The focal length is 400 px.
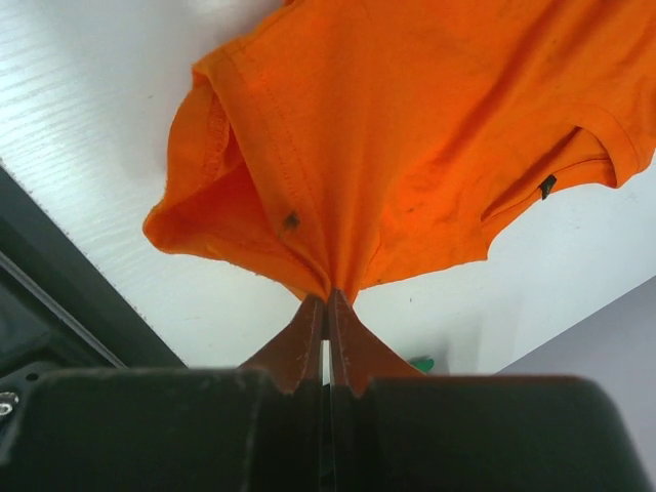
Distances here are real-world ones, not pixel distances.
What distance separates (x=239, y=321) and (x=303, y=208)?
14.1 centimetres

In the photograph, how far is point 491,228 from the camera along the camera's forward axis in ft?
1.031

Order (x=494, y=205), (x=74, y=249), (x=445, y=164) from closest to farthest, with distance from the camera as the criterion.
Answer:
(x=74, y=249), (x=445, y=164), (x=494, y=205)

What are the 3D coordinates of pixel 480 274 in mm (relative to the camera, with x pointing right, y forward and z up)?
(142, 376, -21)

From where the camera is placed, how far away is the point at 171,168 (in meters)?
0.177

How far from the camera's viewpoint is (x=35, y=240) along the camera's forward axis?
19.9cm

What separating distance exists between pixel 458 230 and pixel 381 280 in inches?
2.67

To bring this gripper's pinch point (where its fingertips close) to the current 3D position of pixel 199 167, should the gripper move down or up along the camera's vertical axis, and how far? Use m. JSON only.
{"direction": "up", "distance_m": 0.055}

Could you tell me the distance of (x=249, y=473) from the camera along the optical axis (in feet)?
0.103

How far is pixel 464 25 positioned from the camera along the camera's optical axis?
209mm

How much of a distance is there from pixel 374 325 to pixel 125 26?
275mm

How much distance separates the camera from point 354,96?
0.633 feet

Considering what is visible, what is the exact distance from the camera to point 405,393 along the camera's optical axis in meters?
0.032

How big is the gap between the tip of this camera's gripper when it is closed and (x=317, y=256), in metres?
0.017

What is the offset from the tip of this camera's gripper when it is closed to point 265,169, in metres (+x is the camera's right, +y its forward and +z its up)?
(-0.026, 0.025, 0.053)

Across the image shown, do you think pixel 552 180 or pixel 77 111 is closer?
pixel 77 111

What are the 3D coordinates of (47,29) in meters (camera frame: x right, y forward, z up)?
(-0.112, 0.157, 0.088)

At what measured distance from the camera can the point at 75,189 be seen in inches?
7.58

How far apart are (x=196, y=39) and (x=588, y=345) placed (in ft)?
2.052

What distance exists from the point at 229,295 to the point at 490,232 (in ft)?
0.675

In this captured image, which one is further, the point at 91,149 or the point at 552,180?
the point at 552,180

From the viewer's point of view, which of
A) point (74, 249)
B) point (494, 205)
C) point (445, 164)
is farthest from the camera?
point (494, 205)

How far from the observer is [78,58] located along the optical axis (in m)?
0.166

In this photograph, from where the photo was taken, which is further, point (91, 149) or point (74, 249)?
point (74, 249)

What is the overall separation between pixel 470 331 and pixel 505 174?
0.198 meters

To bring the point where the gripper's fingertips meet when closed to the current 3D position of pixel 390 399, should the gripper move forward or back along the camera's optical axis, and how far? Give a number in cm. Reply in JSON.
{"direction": "back", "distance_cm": 11.7}

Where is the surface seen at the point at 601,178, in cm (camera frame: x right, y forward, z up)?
(22.7, 33.1, 6.1)
